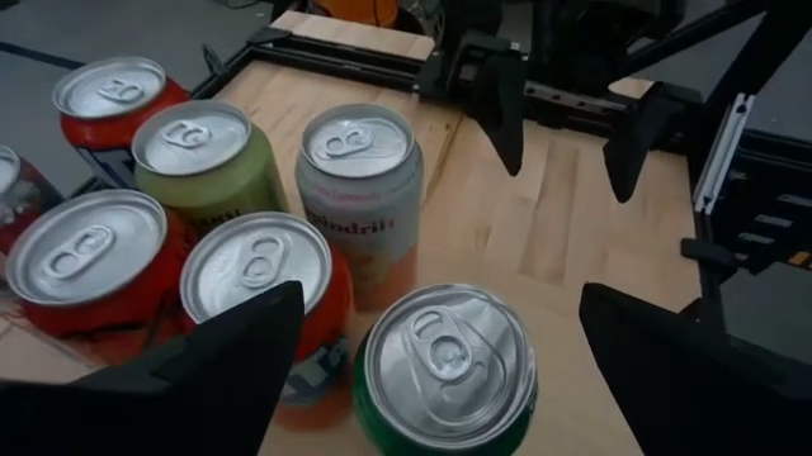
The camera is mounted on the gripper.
Operator: The red can at [111, 94] or the green can at [207, 171] — which is the hand nearer to? Answer in JSON.
Robot: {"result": "green can"}
Operator: Are you pointing at the orange-red can at [267, 248] closely enough that the miss is under 4 centimetres? Answer in JSON.
Robot: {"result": false}
Operator: How far does the hand need to go straight ahead to be even with the orange-red can at [267, 248] in cm? Answer in JSON.
Robot: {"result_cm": 5.0}
